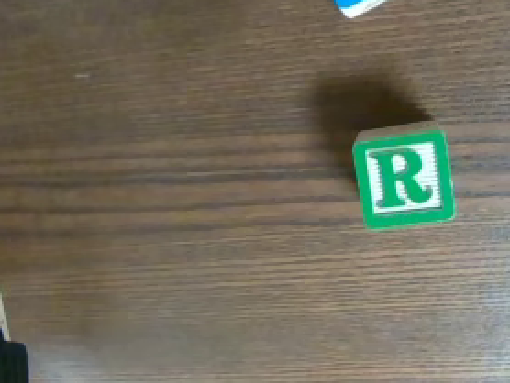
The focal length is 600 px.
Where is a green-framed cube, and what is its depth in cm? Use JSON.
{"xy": [400, 154], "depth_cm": 19.5}
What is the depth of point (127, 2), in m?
0.233
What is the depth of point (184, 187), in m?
0.240
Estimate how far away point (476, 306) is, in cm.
23.0
